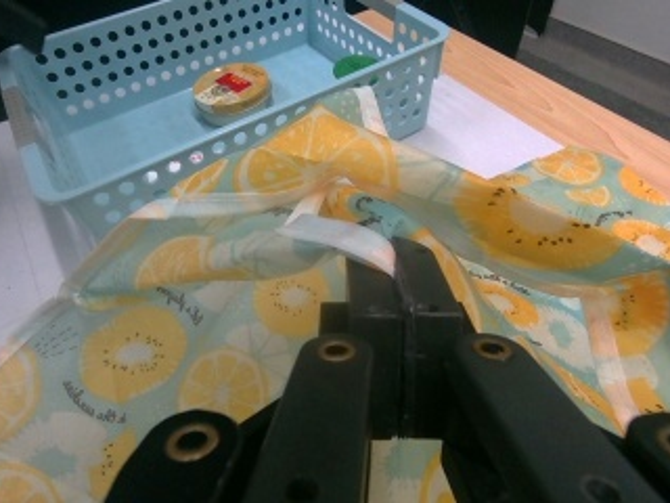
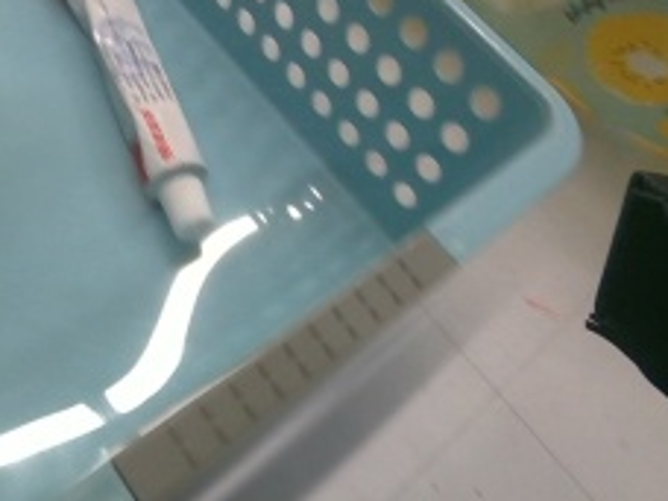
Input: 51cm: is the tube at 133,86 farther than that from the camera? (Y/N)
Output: N.
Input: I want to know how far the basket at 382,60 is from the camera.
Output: Looks like 20.3cm.
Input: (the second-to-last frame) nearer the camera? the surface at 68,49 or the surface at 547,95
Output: The nearer one is the surface at 68,49.
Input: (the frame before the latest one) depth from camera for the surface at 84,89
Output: 41.3cm, roughly.
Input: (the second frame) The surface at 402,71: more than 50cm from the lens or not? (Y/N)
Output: N.
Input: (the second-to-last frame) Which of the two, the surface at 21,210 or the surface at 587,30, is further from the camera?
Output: That would be the surface at 587,30.
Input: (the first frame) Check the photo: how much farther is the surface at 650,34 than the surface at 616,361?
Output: by 116.6cm
